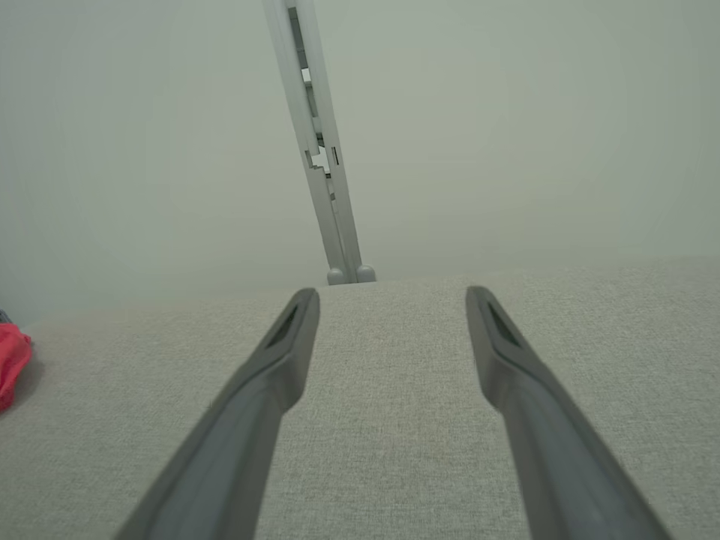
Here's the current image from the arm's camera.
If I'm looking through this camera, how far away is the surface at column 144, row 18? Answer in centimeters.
67.3 centimeters
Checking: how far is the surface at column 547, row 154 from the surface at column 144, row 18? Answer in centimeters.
78.1 centimeters
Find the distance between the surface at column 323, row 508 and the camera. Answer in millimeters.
222 millimeters
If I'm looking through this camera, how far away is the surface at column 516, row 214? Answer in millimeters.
732 millimeters
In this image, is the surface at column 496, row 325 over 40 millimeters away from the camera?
yes
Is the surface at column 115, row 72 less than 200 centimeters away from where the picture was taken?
yes
